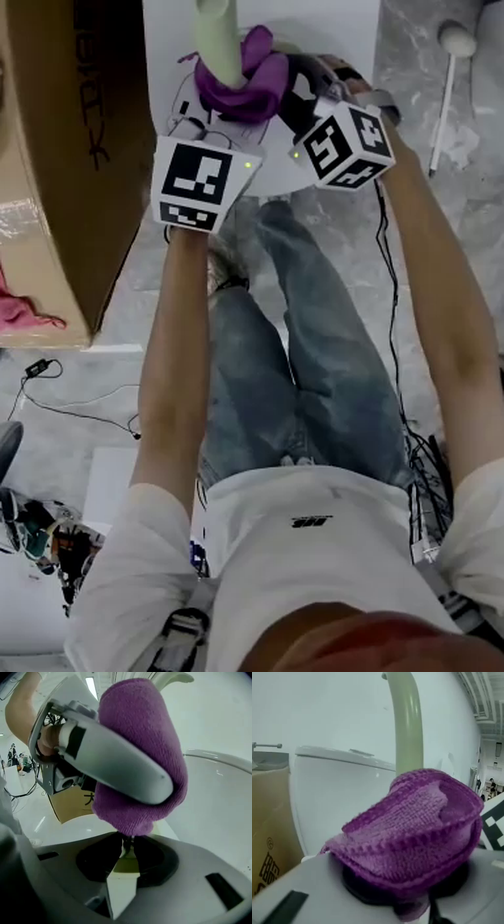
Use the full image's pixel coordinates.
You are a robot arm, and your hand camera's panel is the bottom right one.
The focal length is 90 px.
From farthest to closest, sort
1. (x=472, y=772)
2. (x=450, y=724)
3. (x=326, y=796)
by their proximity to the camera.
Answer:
(x=472, y=772) > (x=450, y=724) > (x=326, y=796)

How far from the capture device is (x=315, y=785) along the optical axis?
0.758 feet

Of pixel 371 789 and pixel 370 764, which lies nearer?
pixel 370 764

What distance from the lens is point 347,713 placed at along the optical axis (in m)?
0.36

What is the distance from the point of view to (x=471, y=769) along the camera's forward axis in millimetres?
1298

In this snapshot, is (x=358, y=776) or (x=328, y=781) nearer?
(x=328, y=781)

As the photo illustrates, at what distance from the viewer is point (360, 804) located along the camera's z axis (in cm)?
30.1

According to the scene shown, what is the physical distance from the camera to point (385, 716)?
424 mm

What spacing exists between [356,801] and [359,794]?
0.02 meters

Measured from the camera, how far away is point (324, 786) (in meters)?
0.24

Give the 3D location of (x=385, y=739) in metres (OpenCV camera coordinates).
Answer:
(0.030, -0.336, 0.477)

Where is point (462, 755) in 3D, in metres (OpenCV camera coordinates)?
(1.310, -0.684, 0.968)

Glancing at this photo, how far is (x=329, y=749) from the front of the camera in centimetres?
21.4

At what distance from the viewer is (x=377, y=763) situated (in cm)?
27.4

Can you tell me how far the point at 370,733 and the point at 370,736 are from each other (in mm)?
17

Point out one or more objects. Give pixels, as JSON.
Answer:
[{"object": "handle", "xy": [409, 722]}, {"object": "cloth", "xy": [418, 825]}]

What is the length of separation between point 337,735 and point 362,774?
0.29m

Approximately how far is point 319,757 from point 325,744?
0.24 metres
